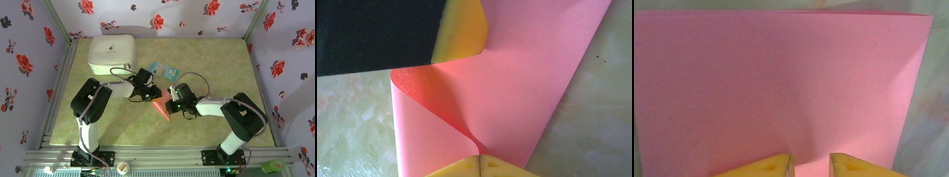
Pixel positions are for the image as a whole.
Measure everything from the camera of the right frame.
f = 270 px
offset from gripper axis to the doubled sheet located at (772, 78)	1.1 cm left, 3.2 cm up
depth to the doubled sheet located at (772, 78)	7.6 cm
